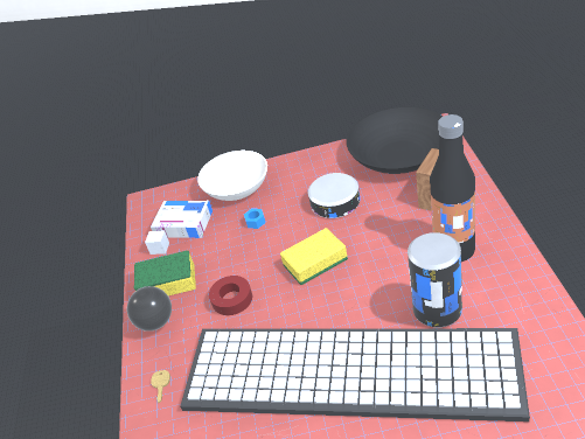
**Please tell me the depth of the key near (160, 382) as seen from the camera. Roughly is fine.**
93cm.

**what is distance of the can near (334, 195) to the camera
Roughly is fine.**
111cm.

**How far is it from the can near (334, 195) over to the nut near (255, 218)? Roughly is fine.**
14cm.

